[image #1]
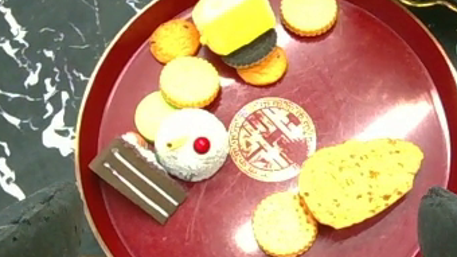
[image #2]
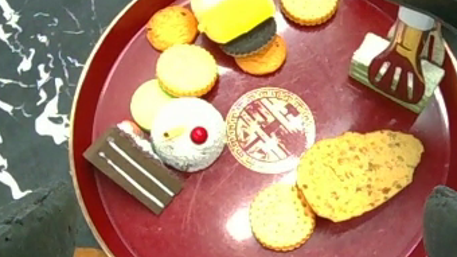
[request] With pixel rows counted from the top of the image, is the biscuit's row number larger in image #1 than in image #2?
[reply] No
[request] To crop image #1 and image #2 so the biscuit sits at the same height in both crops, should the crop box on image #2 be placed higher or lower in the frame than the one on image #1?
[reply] Lower
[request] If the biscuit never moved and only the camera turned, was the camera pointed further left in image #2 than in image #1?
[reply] Yes
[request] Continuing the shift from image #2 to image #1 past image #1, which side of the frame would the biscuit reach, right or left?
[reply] Left
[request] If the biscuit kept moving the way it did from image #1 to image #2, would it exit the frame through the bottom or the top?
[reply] The bottom
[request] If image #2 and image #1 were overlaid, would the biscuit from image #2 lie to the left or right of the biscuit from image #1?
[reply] Right
